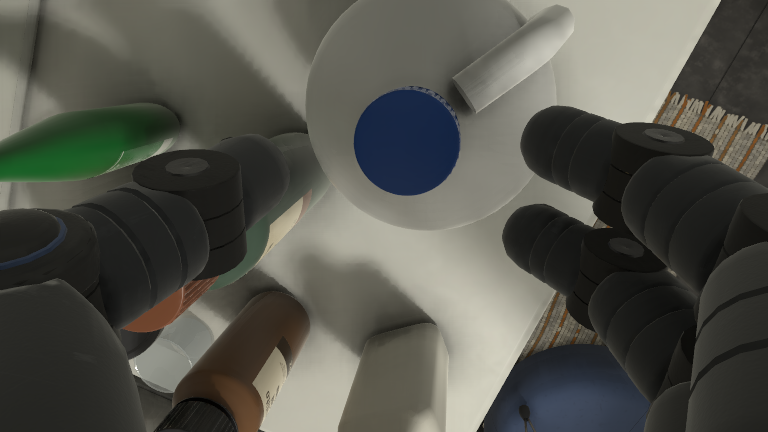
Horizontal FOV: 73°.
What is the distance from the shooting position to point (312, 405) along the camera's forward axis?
0.57 meters

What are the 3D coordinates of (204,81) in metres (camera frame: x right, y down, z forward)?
(-0.166, -0.125, 0.485)

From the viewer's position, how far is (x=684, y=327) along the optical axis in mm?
109

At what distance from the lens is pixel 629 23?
16.62 inches

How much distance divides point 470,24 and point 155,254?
203mm

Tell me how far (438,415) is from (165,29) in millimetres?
411

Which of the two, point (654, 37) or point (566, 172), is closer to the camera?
point (566, 172)

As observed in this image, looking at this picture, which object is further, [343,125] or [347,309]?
[347,309]

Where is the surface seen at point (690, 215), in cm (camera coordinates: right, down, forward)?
(5.8, 0.0, 9.9)

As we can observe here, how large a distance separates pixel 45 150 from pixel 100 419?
0.36 m

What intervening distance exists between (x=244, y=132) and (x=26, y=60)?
8.57 inches

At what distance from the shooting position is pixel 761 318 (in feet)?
0.21

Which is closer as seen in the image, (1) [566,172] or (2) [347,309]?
(1) [566,172]

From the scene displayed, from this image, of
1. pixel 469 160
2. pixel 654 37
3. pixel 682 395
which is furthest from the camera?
pixel 654 37

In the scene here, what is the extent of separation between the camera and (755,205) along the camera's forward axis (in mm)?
89

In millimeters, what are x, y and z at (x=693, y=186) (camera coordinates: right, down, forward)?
(60, -6, 101)

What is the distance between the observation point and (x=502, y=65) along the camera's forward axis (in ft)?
0.69

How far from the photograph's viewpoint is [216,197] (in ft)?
0.39

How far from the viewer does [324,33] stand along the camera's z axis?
0.46 m

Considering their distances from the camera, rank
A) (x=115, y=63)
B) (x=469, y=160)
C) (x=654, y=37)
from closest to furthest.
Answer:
(x=469, y=160)
(x=654, y=37)
(x=115, y=63)

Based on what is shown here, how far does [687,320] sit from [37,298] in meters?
0.12

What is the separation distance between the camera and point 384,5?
0.27 metres
